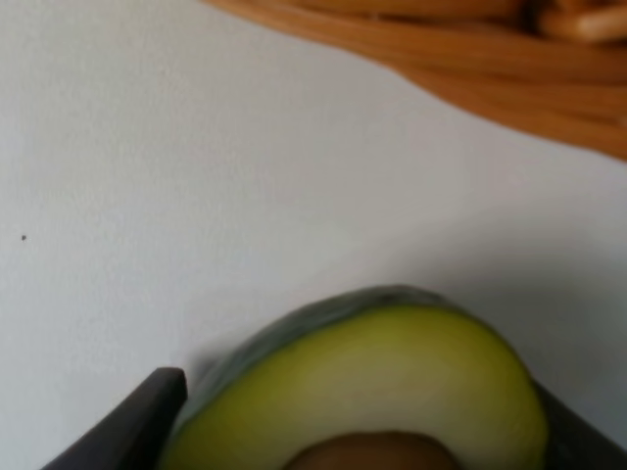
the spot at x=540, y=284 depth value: 12.7cm
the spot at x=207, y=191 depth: 11.9cm
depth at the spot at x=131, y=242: 12.3cm
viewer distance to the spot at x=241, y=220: 12.1cm
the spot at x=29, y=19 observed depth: 11.4cm
